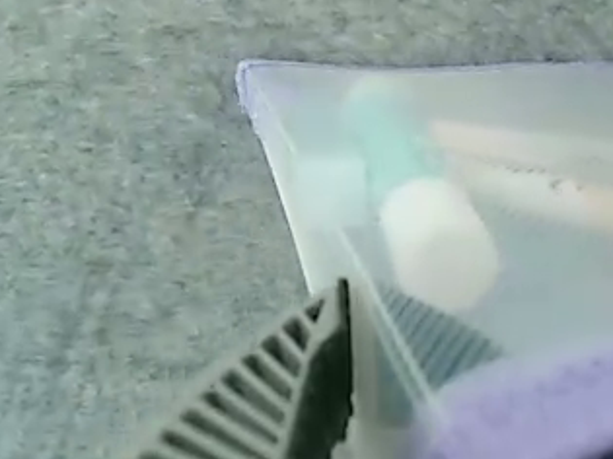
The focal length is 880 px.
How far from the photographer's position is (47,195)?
27.2 cm

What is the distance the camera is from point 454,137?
0.852 ft

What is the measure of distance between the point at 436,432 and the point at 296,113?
0.585 feet

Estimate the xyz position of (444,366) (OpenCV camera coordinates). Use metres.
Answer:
(0.017, 0.017, 0.109)

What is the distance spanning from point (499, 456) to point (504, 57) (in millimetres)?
212

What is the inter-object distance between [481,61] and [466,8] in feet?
0.063

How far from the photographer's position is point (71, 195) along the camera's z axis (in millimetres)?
272

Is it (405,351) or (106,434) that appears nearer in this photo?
(405,351)

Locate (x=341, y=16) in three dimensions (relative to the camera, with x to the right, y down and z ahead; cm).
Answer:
(1.1, -6.9, 28.3)

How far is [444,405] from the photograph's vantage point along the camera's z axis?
0.102 m

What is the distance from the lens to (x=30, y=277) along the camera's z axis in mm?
268

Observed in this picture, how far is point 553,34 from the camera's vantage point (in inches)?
11.25

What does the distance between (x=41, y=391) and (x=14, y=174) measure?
6.3 centimetres

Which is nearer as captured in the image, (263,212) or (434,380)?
(434,380)

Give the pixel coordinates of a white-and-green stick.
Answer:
(423, 226)

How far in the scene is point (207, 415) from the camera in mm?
104

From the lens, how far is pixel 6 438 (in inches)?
10.31
